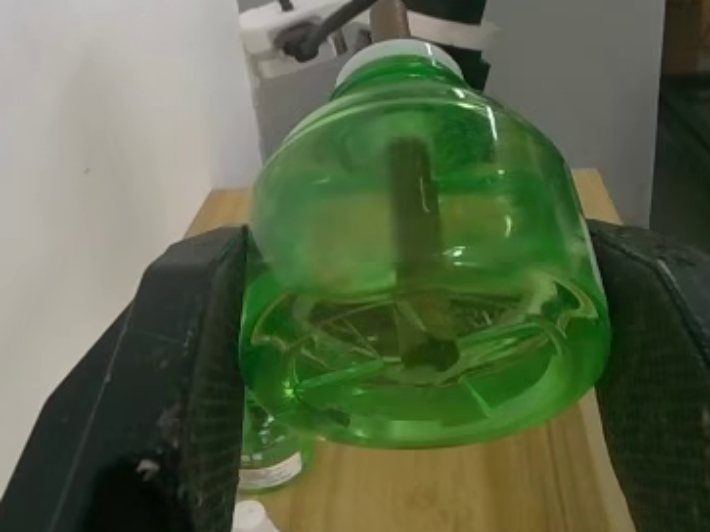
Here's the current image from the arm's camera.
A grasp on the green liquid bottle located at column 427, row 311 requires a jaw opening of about 1.5 inches.
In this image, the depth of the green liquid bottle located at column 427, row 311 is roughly 3.2 inches.
